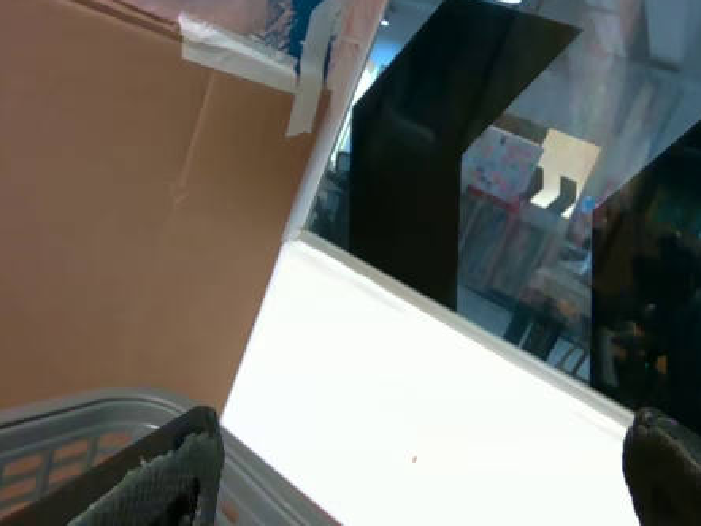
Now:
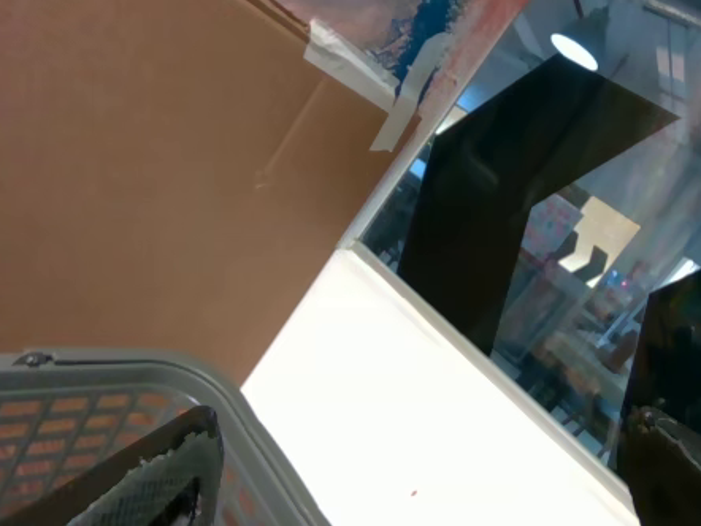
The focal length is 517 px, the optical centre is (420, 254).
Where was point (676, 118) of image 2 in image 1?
[580, 30]
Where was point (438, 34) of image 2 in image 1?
[323, 0]
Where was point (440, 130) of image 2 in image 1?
[356, 99]
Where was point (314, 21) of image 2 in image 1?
[182, 17]
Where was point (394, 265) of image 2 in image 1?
[345, 245]
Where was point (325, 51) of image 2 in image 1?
[205, 46]
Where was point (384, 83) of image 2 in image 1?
[280, 64]
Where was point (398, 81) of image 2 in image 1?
[295, 59]
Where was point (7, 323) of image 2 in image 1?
out of view
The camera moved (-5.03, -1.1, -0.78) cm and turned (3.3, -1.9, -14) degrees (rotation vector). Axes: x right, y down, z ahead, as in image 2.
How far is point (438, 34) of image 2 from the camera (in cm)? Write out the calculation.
Same point in image 1: (323, 0)
Lens distortion: small
With the camera's turn undone = (323, 0) rotated by (-3.3, 1.9, 14) degrees = (401, 23)
Shift in x = 401 - 438 = -37 px
Pixels from centre = 401 - 420 = -19 px
Depth = (focal length · move right - pixels from centre · move ahead) / shift = (517 · (-5.03) - (-19) · (-0.78)) / (-37) = (-2600.51 - 14.82) / (-37) = -2615.33 / (-37) = 70.7 cm
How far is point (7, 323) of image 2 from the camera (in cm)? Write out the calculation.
Same point in image 1: out of view, so can't triangulate
Depth ≈ 51.1 cm
